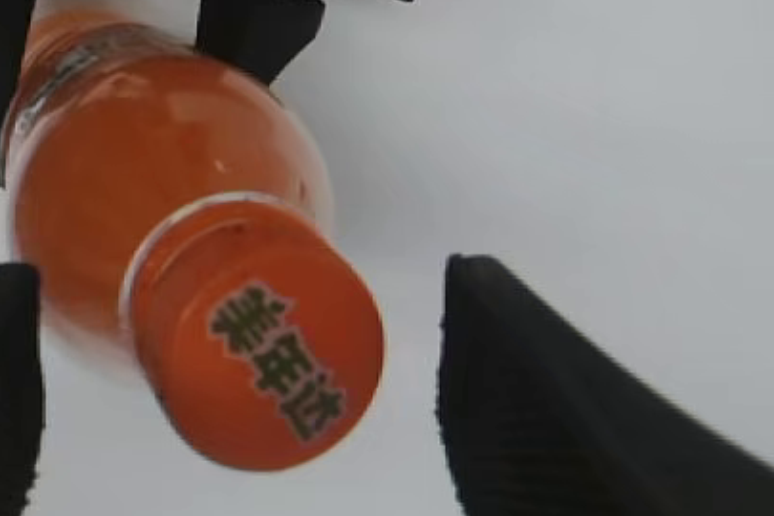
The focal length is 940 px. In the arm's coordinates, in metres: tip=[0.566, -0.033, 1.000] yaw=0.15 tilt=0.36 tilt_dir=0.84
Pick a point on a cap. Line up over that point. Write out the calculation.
Cap: at (264, 356)
Where the gripper would land: (249, 335)
Offset right in the image ~ 0.000 m
Offset up in the image ~ 0.000 m
Image right, in the arm's axes = (cos(yaw), sin(yaw)) = (cos(0.15), sin(0.15)) = (0.989, 0.149)
Image up, in the arm's axes = (-sin(yaw), cos(yaw)) = (-0.149, 0.989)
Move = offset right * image right + offset up * image up = 0.000 * (0.989, 0.149) + 0.000 * (-0.149, 0.989) = (0.000, 0.000) m
New position = tip + move = (0.566, -0.033) + (0.000, 0.000) = (0.566, -0.033) m
Distance to move = sqrt(0.000**2 + 0.000**2) = 0.000 m
Already lined up (within 0.02 m)? 0.000 < 0.02, so yes
